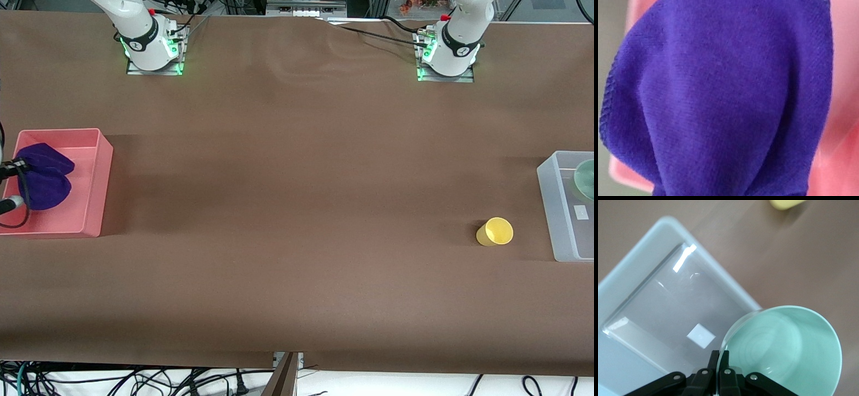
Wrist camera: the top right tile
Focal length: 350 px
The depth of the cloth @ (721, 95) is 5.2 in.
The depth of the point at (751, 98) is 5.3 in.
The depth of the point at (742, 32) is 5.4 in.
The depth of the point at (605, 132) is 6.0 in.
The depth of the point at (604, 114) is 6.0 in.
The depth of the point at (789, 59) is 5.6 in.
